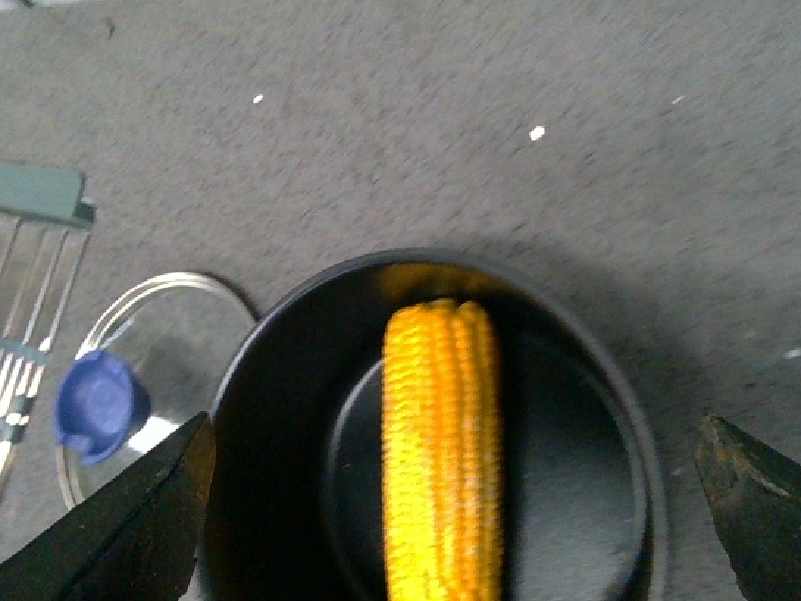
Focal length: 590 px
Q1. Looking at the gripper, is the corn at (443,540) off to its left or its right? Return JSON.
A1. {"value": "right"}

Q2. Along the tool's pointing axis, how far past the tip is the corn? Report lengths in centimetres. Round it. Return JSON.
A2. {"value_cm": 7}

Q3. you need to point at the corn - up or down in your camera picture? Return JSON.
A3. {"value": "down"}

